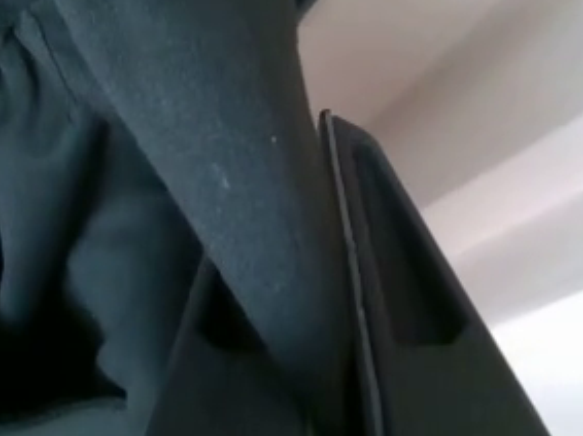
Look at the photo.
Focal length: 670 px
**Question:** From where this photo was taken, how far away is pixel (497, 103)?
(1) 65 centimetres (2) 106 centimetres
**Answer:** (1) 65 centimetres

**Question:** Where along the depth axis is pixel (402, 25), counting from the camera?
(1) 31 centimetres (2) 135 centimetres (3) 65 centimetres
**Answer:** (3) 65 centimetres

**Question:** Tell me how far into the scene pixel (476, 38) sits, measured from the camera.
(1) 106 centimetres (2) 61 centimetres
**Answer:** (2) 61 centimetres

**Question:** how far away is pixel (427, 149) from the camera in this shot
(1) 47 centimetres (2) 73 centimetres
**Answer:** (2) 73 centimetres

